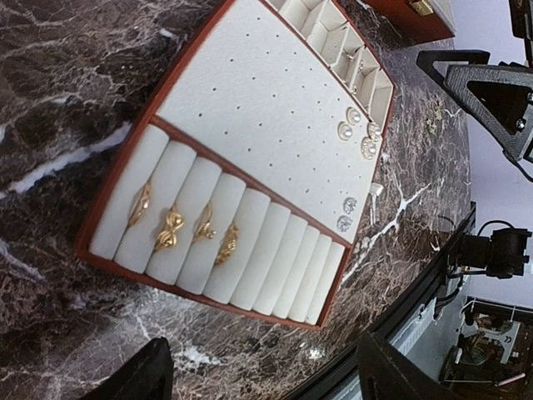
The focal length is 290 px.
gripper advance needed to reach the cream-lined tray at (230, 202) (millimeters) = 54
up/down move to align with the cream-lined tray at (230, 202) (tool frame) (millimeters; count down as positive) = -34
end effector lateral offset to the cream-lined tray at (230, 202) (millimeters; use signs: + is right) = -16
